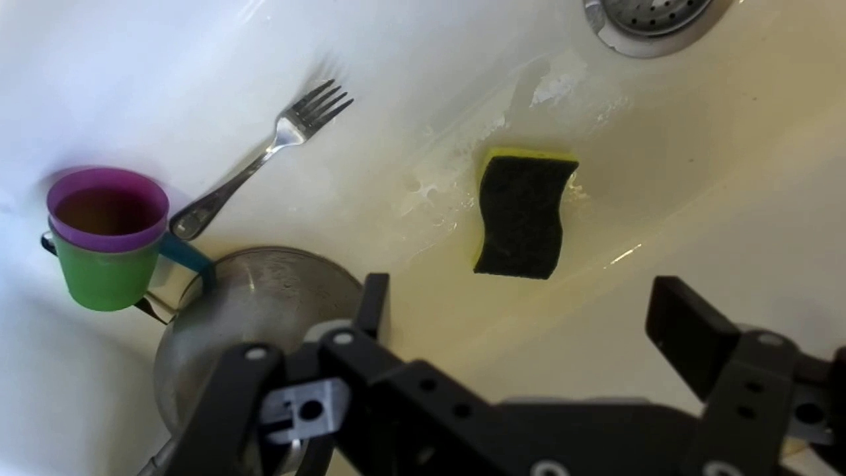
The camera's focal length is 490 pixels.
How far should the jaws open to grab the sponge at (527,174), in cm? 6.7 cm.
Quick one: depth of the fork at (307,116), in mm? 369 mm.
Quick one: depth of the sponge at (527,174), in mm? 384 mm.
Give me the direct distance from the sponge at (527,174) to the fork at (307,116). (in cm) 17.6 cm.
